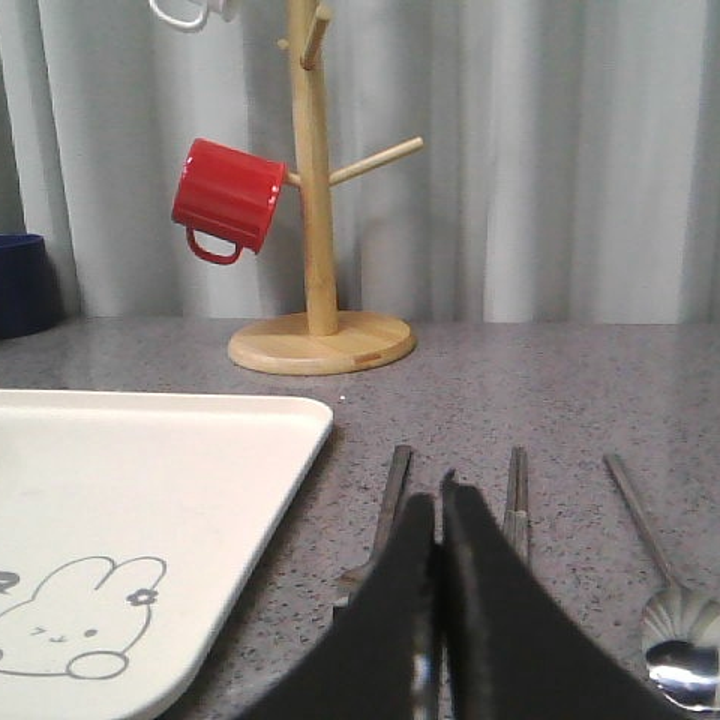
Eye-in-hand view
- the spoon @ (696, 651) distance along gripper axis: 10.3 cm
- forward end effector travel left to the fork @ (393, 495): 21.8 cm
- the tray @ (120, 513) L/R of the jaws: left
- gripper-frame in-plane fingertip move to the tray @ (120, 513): left: 15.1 cm, down: 12.8 cm
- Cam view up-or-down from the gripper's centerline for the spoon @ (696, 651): down
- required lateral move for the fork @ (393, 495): left
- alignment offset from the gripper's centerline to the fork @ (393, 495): left: 2.3 cm, down: 12.8 cm
